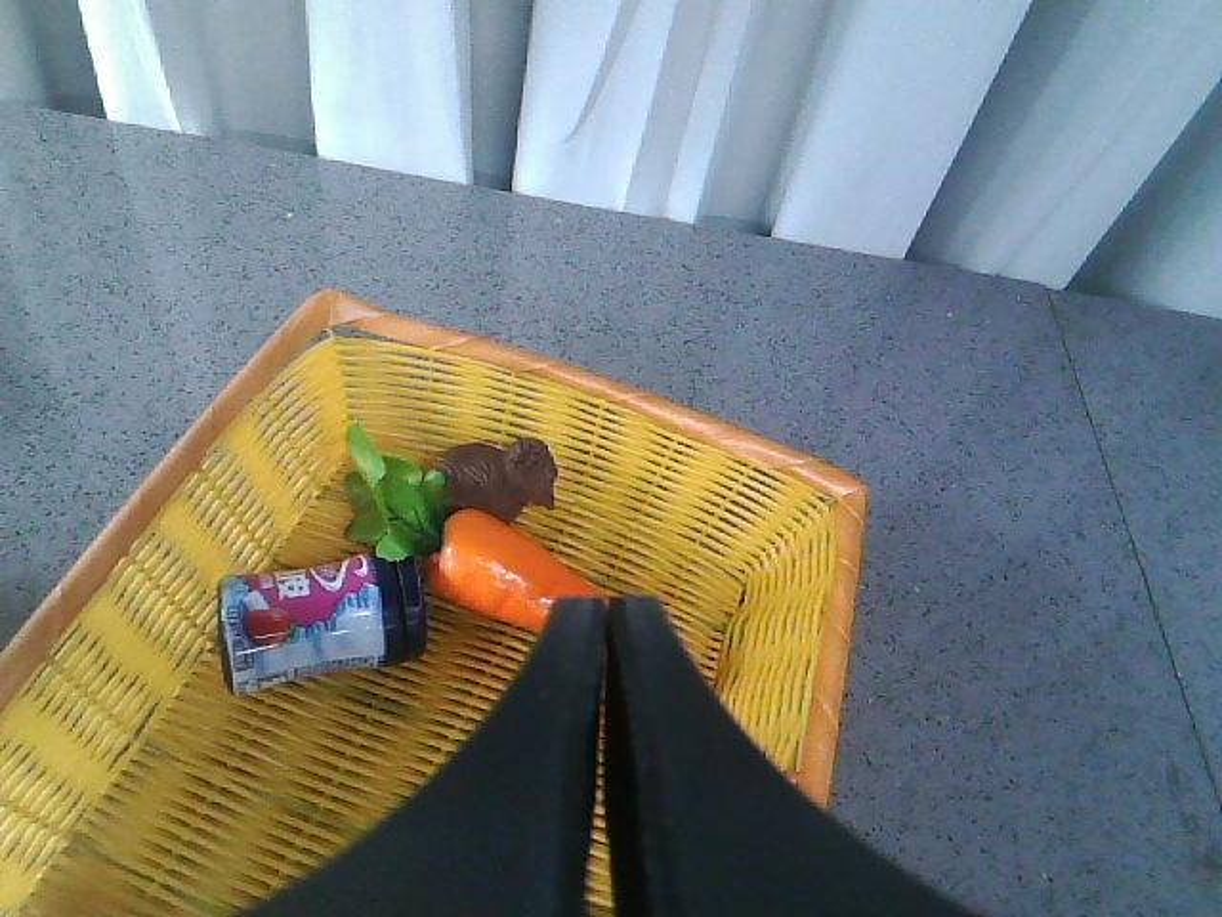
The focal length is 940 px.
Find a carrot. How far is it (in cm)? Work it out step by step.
Position in the image: (489, 568)
Opposite edges: (496, 617), (534, 540)
Size in the image = sqrt((534 - 496)**2 + (617 - 540)**2) = 86 px
Real size ~ 3.6 cm
Distance = focal length * real size / size in the image = 940 * 3.6 / 86 = 39.3 cm
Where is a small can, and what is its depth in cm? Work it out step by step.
Position in the image: (354, 612)
Opposite edges: (220, 638), (425, 604)
Size in the image = sqrt((425 - 220)**2 + (638 - 604)**2) = 208 px
Real size ~ 7.9 cm
Distance = focal length * real size / size in the image = 940 * 7.9 / 208 = 35.7 cm
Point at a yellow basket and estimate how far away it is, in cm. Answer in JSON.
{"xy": [163, 793], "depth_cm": 36.7}
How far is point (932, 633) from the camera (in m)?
0.484
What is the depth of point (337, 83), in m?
0.586
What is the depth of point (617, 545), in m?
0.469
